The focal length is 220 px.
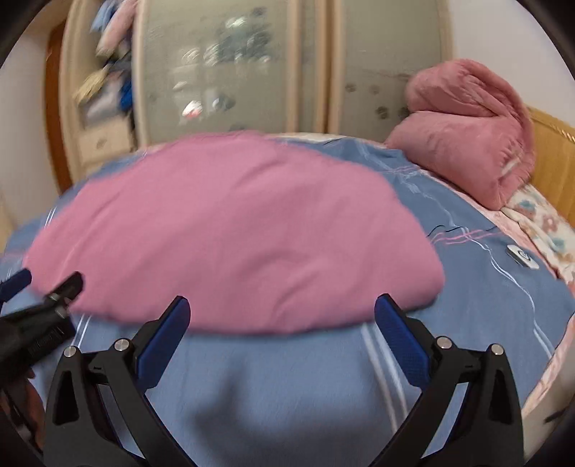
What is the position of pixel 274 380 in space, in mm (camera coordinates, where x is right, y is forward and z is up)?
(-8, 145, -116)

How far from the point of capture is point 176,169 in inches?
10.67

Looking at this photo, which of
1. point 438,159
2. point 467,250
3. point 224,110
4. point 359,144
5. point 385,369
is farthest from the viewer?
point 224,110

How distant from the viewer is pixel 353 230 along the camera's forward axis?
8.00 inches

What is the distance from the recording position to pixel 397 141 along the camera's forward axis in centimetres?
82.5

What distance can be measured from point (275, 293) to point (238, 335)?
5.3 centimetres

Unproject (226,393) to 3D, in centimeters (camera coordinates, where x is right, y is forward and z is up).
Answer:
(-4.4, 13.3, -12.3)

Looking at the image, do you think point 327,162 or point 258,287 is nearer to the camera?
point 258,287

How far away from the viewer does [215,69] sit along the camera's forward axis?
784mm

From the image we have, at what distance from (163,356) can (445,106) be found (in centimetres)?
96.9

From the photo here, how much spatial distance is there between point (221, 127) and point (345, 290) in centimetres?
103.3

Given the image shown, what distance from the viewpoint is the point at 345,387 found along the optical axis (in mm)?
139

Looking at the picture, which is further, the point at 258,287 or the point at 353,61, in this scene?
the point at 353,61

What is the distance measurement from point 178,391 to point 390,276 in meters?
0.207

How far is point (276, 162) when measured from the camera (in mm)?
271

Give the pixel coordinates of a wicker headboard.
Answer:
(553,144)

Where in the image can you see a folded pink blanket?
(464, 133)

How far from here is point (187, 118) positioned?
89.9cm

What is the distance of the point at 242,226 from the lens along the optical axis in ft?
0.627
